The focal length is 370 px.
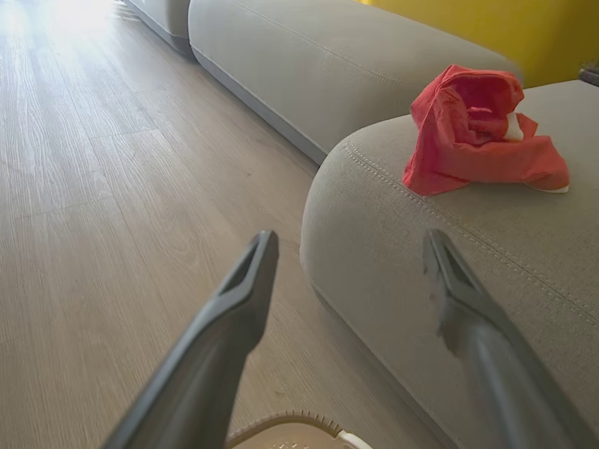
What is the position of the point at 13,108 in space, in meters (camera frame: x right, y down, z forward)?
(-0.880, -0.362, 1.228)

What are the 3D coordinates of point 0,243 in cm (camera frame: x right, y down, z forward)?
(-56.6, 3.4, 78.1)

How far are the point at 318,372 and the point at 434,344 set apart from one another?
0.829ft

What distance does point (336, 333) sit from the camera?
0.635 metres

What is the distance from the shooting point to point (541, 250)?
30.5cm

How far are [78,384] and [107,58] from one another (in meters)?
1.523

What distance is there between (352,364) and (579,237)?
1.303 ft

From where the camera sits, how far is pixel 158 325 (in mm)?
646

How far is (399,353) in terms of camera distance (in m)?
0.434

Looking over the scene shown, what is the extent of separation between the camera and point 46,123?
116.0 cm

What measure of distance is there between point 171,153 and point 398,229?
2.764 ft

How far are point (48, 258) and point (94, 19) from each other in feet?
6.476

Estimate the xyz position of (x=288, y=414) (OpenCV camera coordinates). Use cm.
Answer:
(-1.0, 19.1, 38.6)

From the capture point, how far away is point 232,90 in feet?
4.324

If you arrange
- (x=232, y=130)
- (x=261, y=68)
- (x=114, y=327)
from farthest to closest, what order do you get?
(x=232, y=130) > (x=261, y=68) > (x=114, y=327)

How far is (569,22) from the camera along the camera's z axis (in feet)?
2.715

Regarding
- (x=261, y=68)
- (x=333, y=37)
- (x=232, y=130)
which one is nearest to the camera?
(x=333, y=37)

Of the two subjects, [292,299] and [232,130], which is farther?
[232,130]

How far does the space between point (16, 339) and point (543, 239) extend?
29.15 inches

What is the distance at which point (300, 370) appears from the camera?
1.924 ft

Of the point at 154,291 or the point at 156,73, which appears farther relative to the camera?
the point at 156,73

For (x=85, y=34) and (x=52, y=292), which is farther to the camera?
(x=85, y=34)

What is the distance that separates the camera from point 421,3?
45.77 inches
